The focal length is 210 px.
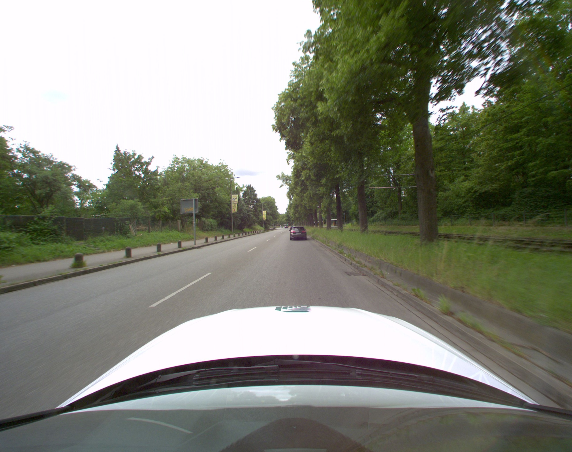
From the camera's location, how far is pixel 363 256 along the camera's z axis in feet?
26.6

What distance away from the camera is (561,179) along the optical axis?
17.6 meters

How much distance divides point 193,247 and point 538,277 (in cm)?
1765

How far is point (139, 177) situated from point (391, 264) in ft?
90.9

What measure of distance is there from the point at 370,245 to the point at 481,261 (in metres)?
3.79

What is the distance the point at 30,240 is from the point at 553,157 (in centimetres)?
3423

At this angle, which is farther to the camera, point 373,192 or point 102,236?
point 373,192

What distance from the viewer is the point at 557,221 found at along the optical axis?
1474cm

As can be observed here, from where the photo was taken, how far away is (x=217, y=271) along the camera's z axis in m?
7.36

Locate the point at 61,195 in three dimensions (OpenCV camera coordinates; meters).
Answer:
(-16.97, -2.14, 15.86)

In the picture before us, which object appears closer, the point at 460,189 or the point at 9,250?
the point at 9,250

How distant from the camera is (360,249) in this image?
9.09 metres

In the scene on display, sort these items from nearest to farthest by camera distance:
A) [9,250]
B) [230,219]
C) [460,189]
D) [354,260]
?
[354,260], [9,250], [460,189], [230,219]

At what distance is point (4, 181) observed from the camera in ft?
51.7

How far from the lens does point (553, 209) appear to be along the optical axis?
1534 centimetres

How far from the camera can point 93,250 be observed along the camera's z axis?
1287 cm

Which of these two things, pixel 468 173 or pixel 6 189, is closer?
pixel 6 189

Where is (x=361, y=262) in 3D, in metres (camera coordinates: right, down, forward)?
(2.47, 1.30, 7.39)

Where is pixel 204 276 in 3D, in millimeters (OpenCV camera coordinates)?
(-2604, 1550, 6516)

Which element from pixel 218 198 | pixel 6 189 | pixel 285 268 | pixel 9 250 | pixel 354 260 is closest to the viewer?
pixel 285 268

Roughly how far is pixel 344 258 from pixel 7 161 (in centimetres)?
2370

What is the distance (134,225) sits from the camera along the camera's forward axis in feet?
60.1

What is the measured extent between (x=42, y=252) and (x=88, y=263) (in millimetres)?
3739
